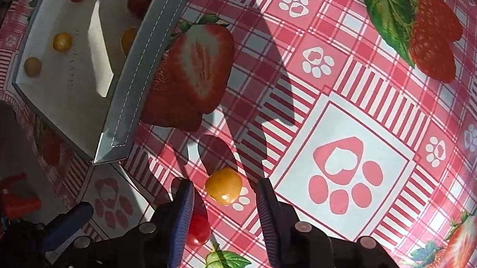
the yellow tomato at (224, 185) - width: 20 millimeters
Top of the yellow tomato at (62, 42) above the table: 27 millimeters
